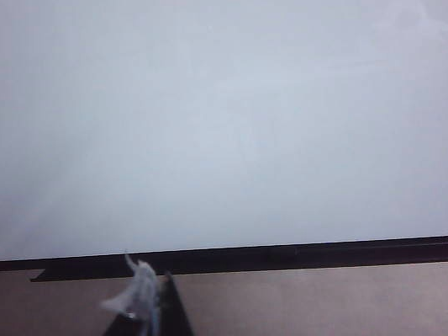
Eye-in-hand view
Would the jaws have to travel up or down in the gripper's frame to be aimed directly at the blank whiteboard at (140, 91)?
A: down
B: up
A

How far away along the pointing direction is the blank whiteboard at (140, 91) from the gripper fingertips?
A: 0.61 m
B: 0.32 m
B

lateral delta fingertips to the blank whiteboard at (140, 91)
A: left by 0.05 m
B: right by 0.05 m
A

